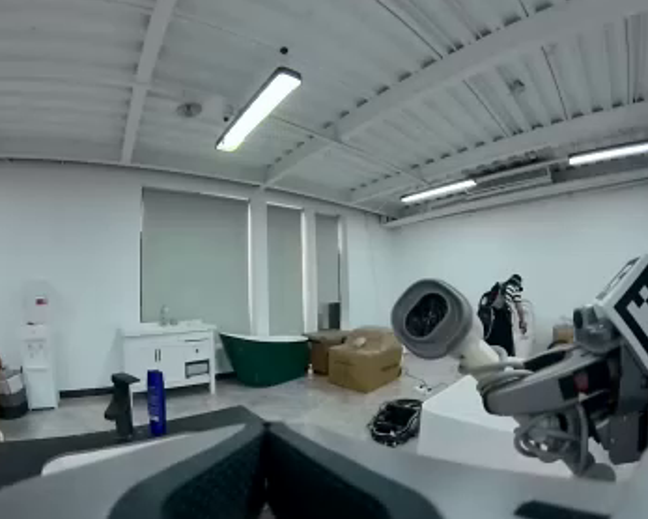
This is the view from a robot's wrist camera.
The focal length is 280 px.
Given the surface at <200, 126> and the surface at <170, 196>, return the one farther from the camera. -> I think the surface at <170, 196>.
At what distance from the camera does the surface at <464, 146> appear? A rough figure will do. -> It's about 11 feet away.
Determine whether the surface at <480, 385> or the surface at <88, 118> is closer to the camera. -> The surface at <480, 385> is nearer the lens.
How far is the surface at <464, 146> away from the surface at <170, 196>? A rough figure will do. -> 12 feet
Tell me how far it is between the surface at <484, 139> and the surface at <88, 118>. A rough figure will do. -> Looks like 13 feet.
What's nearer the camera in this picture, the surface at <488, 363> or the surface at <484, 139>? -> The surface at <488, 363> is closest.
